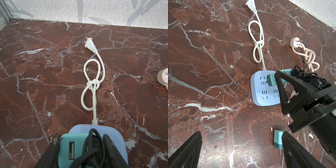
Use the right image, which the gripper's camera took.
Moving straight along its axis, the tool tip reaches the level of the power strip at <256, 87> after 169 mm.
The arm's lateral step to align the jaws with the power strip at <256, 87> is 43 mm to the right.
